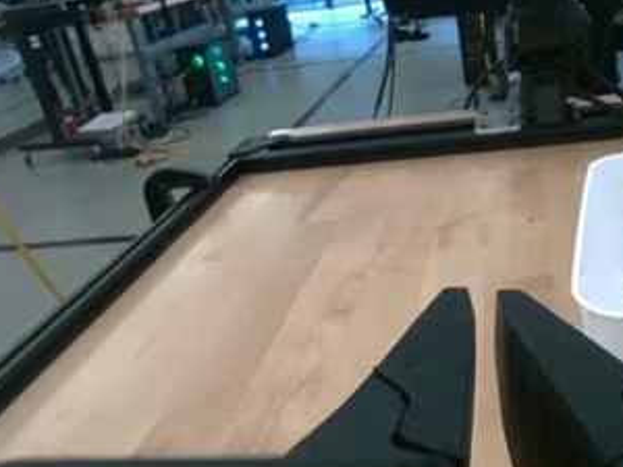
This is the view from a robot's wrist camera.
- depth reading for the spot at pixel [260, 61]: 530 cm
- spatial distance the spot at pixel [260, 61] to the spot at pixel [204, 391]: 508 cm
- more distant of the spot at pixel [204, 391] / the spot at pixel [121, 144]: The spot at pixel [121, 144]
